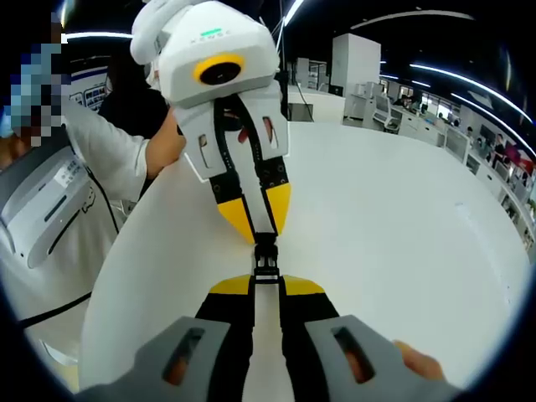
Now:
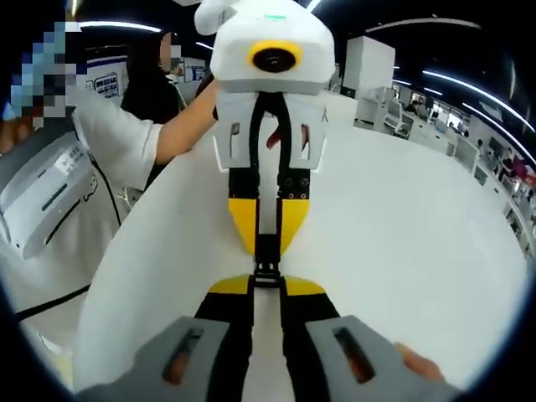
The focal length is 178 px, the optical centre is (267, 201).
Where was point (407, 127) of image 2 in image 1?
[396, 121]
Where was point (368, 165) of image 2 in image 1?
[355, 161]
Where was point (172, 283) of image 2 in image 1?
[169, 286]
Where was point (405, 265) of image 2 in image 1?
[397, 255]
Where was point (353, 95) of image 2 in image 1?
[341, 93]
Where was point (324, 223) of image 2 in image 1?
[313, 219]
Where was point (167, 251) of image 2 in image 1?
[164, 256]
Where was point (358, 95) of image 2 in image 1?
[345, 92]
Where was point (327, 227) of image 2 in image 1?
[315, 223]
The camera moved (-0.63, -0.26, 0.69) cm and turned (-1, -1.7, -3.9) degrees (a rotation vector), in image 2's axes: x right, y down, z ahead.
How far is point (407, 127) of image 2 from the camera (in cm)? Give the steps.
Match in image 1: (396, 121)
Lens distortion: too large to triangulate
Estimated depth ≈ 212.2 cm
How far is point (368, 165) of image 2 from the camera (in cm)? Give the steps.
Match in image 1: (355, 161)
Lens distortion: too large to triangulate
Estimated depth ≈ 29.7 cm
